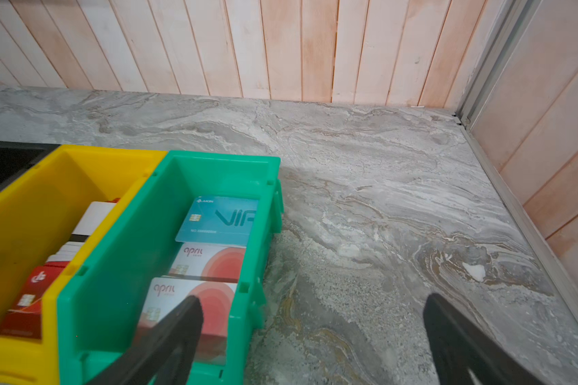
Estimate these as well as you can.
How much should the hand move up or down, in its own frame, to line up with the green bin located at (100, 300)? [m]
0.058 m down

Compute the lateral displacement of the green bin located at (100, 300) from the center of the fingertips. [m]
0.147 m to the left

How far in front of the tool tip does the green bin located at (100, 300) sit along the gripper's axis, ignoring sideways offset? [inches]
1.8 in

